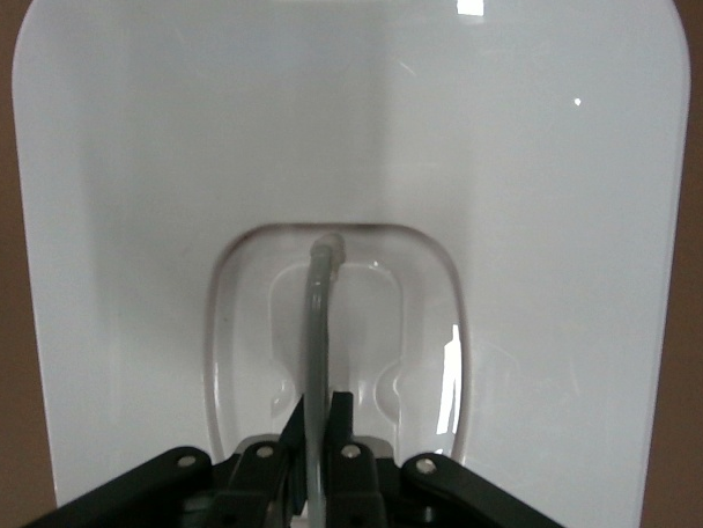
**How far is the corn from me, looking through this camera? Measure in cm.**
I can't tell, because I don't see any corn.

